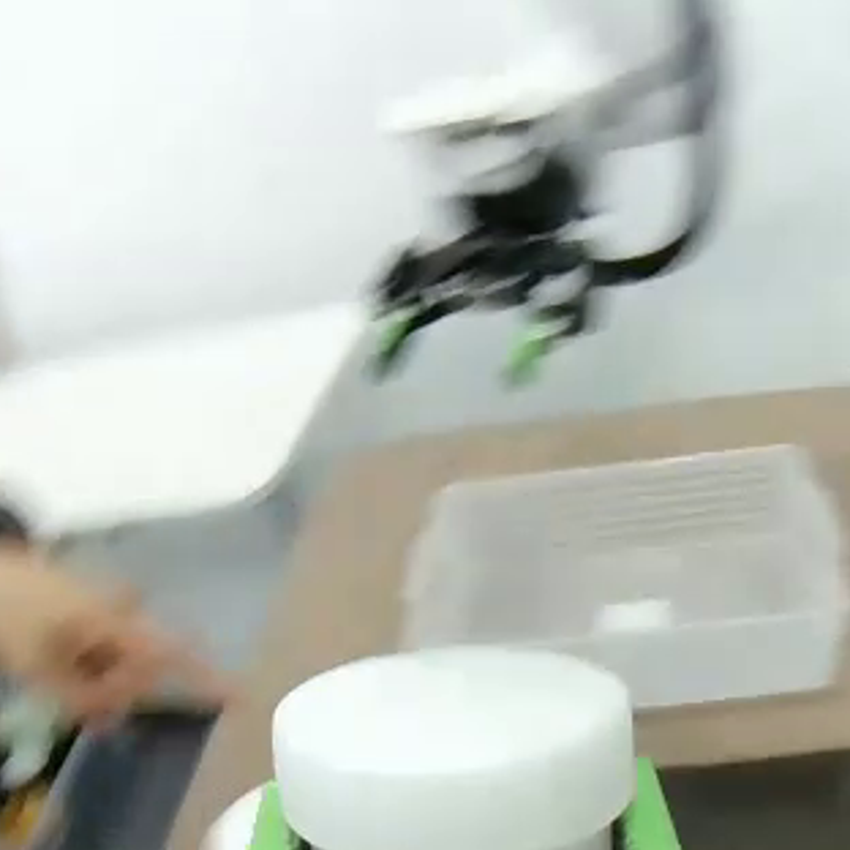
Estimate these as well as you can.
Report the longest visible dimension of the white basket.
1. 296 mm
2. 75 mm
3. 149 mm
1.
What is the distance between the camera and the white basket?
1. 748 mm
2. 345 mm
1.
